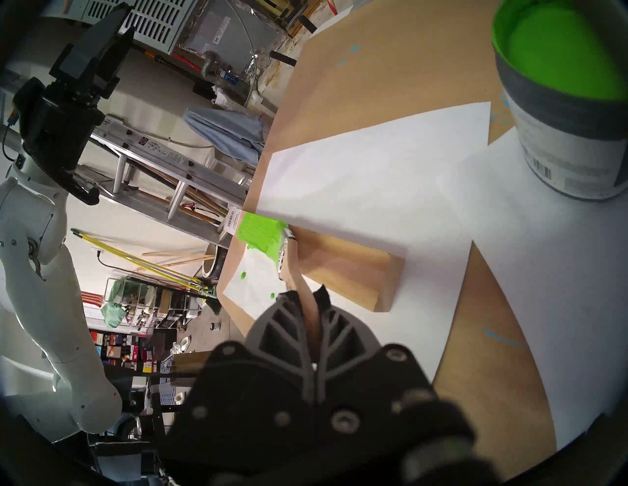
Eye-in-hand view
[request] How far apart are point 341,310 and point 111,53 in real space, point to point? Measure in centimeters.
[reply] 36.7 centimeters
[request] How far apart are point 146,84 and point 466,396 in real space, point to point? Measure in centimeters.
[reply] 171.0 centimeters
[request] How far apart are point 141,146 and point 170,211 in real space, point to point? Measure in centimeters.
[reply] 37.3 centimeters
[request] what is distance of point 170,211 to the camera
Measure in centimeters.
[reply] 123.0 centimeters
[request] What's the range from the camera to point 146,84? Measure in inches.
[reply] 44.8 inches
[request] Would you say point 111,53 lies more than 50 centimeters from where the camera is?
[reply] No
